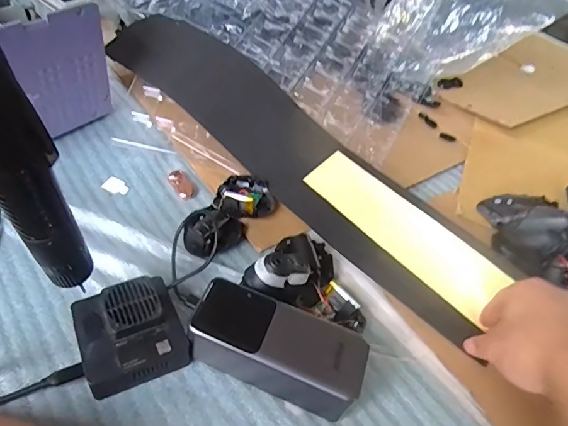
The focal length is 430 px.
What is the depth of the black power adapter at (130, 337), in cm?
33.8
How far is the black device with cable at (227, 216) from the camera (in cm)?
43.6
